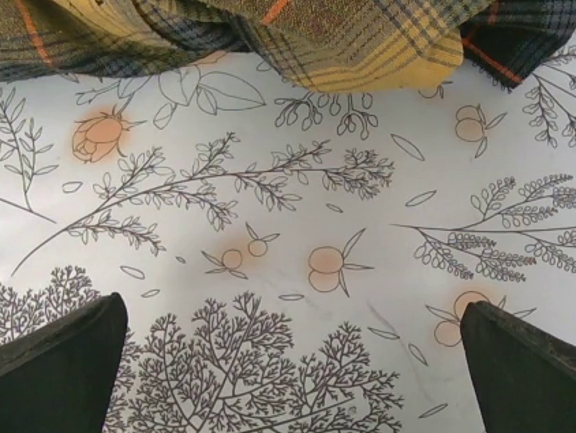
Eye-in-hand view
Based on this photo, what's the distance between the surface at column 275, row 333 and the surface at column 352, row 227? About 42 mm, straight-line.
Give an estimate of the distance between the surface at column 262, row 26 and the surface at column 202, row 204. Looks like 63 mm.
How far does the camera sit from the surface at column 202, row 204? Looks like 182 mm.
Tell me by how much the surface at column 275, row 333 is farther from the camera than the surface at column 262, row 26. I'd say 22 mm.
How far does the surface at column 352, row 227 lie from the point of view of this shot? Depth: 175 mm.
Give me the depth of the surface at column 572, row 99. 181 mm from the camera.
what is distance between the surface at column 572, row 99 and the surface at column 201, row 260 It comes to 136 mm.
